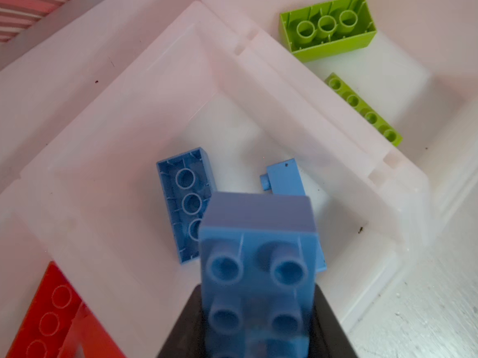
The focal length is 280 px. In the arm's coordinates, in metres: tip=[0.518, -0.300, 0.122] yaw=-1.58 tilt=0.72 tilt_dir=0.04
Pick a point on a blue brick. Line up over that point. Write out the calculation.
Blue brick: at (258, 241)
Going straight down, the gripper lands at: (251, 305)
Gap right in the picture ≈ 0.003 m
Gap up in the picture ≈ 0.021 m
Picture right, in the arm's axes = (cos(yaw), sin(yaw)) = (cos(-1.58), sin(-1.58)) = (-0.009, -1.000)
Picture up, in the arm's axes = (-sin(yaw), cos(yaw)) = (1.000, -0.009)
Move = gap right * picture right + gap up * picture up = 0.003 * (-0.009, -1.000) + 0.021 * (1.000, -0.009) = (0.021, -0.003) m
Goal = tip + move = (0.518, -0.300) + (0.021, -0.003) = (0.539, -0.303) m
Length of the move = sqrt(0.021^2 + (-0.003)^2) = 0.021 m
Lined up before moving (within 0.02 m)? 0.021 >= 0.02, so no
